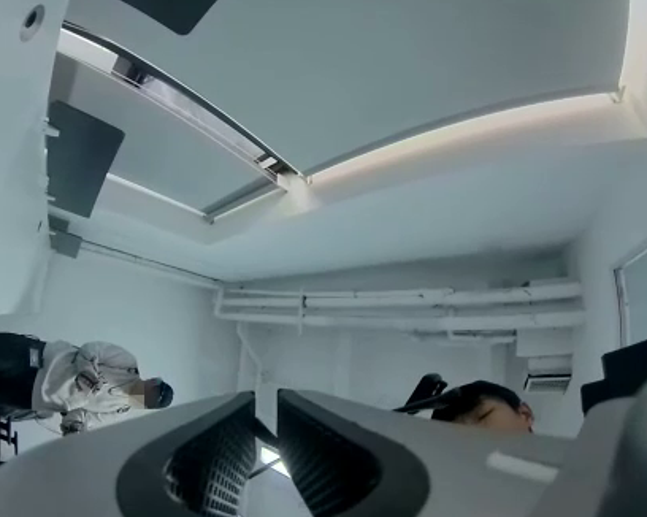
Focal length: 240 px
### Please report the distance between the lens and the surface at [417, 94]. In millimeters, please.
around 659 mm

### Tell me how far into the scene the surface at [302, 176] sits, measured from the camera. In millimeters, please.
around 1033 mm

### I'd like the distance from the camera to the surface at [397, 241]. In millimeters, please.
around 1368 mm

### How far into the scene is the surface at [91, 146], counting from the camera in millimeters?
around 487 mm

### Estimate the distance that separates the surface at [132, 249] and the surface at [91, 146]. In millimeters, please.
around 1420 mm

### What's the 3D distance the surface at [86, 184] to the surface at [267, 281] in millimeters?
around 1830 mm

